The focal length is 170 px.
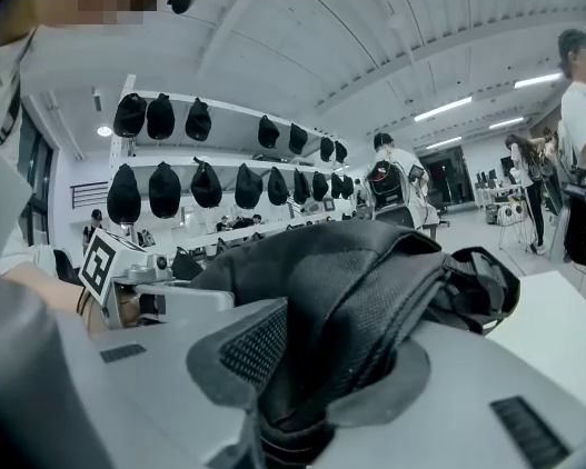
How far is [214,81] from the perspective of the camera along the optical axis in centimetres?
149.1

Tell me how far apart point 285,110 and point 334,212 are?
2068 mm

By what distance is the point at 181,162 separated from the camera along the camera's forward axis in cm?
73.3

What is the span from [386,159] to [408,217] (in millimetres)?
471

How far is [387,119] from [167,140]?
408.2cm

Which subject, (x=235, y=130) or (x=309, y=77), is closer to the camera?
(x=235, y=130)

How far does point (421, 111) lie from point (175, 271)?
4.77 m

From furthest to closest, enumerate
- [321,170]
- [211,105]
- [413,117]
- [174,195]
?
[413,117] → [321,170] → [211,105] → [174,195]

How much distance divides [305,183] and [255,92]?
5.875ft

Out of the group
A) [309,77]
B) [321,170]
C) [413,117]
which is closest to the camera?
[321,170]

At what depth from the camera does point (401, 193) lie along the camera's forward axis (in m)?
1.05

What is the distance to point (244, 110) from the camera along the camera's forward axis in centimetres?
98.5

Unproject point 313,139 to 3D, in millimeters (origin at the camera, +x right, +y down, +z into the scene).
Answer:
(191, -976, 1550)

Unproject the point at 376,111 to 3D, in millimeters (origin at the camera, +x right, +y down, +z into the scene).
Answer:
(1643, -2469, 2594)

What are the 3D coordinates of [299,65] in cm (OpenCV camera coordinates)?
(2.1, -205.8, 146.4)

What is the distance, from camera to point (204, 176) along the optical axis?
77.8 centimetres

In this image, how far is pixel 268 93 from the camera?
1.92 meters

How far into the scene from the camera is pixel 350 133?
11.341ft

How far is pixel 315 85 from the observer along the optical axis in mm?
1845

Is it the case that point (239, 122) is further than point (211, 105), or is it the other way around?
point (239, 122)

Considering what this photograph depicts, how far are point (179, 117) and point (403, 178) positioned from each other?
1596mm

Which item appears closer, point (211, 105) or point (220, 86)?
point (211, 105)

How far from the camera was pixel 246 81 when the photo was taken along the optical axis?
1.62 m
